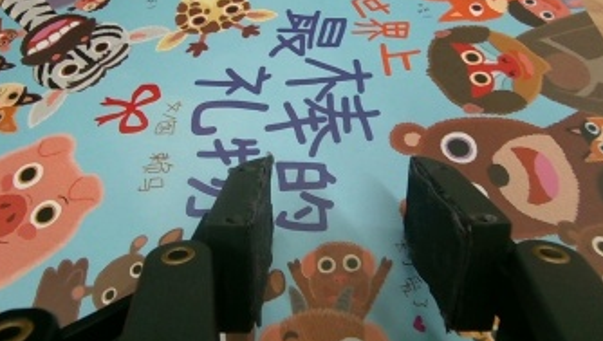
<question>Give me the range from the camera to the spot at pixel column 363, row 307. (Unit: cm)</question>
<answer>10.0 cm</answer>
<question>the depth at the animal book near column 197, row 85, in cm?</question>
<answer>14.6 cm</answer>
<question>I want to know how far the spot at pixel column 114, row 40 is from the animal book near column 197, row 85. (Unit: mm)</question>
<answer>49 mm</answer>
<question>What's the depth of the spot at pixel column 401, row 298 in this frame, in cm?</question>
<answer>10.0 cm</answer>
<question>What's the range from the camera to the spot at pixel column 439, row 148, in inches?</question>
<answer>4.9 in</answer>
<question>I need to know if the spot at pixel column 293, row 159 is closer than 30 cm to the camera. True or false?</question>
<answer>true</answer>
